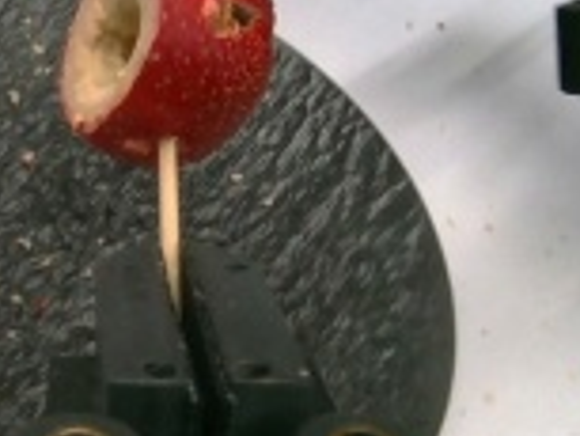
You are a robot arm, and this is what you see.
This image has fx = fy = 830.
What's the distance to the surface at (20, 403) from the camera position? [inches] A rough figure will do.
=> About 7 inches
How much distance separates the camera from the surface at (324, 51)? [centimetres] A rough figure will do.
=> About 32 centimetres
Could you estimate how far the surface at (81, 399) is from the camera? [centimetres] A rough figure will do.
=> About 8 centimetres
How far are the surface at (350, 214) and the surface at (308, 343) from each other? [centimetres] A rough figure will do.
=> About 4 centimetres
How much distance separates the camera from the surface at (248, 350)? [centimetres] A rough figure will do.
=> About 8 centimetres
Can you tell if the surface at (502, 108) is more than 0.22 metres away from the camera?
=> Yes
